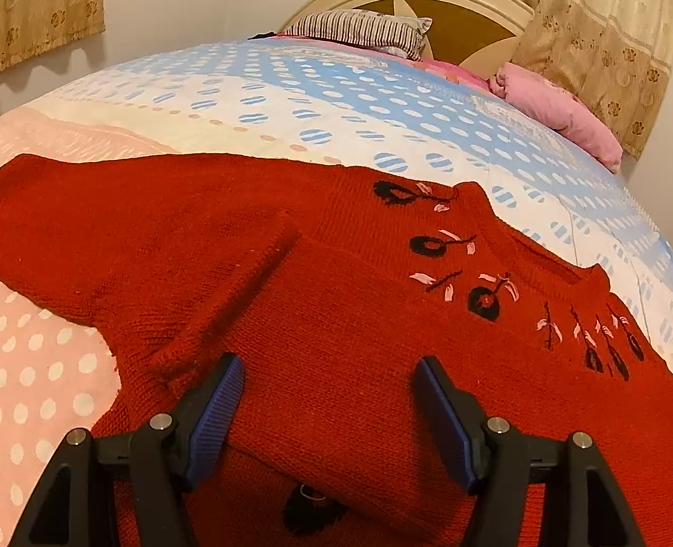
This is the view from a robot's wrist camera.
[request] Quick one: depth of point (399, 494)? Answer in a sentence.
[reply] I'd say 8.0 cm.
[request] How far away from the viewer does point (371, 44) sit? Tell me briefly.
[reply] Around 106.9 cm.
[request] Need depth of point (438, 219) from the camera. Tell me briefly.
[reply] Around 20.9 cm.
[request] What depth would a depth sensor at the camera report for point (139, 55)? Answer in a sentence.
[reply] The camera is 115.6 cm from point (139, 55).
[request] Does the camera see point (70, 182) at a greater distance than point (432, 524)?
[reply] Yes
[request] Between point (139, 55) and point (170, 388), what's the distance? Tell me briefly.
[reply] 193.0 cm or so.
